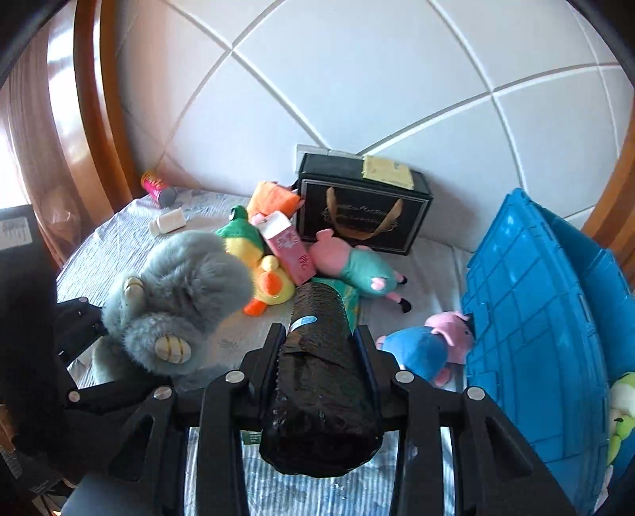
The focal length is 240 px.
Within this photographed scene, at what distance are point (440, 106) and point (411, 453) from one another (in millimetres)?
575

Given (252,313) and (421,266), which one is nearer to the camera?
(252,313)

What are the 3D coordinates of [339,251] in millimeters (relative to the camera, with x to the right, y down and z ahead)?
(44, -33, 434)

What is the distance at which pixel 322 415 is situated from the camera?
0.210ft

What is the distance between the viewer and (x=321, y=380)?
7.8cm

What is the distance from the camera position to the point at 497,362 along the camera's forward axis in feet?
0.810

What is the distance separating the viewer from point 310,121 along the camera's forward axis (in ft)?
1.590

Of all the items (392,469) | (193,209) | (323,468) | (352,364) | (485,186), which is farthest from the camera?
(193,209)

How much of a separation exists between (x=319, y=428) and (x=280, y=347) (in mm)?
46

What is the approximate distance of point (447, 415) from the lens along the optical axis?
0.203ft

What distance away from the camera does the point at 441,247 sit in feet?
1.921

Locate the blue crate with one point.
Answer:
[528, 313]

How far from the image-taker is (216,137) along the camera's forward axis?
54.5cm

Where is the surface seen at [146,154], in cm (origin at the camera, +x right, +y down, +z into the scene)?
(-56.9, -38.7, 60.5)

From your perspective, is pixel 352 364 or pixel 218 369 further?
pixel 218 369

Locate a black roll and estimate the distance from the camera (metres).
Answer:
[318,380], 0.078 metres

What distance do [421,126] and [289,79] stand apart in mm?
313

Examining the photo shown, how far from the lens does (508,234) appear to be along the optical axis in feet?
0.894

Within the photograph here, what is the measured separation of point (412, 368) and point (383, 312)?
0.494ft
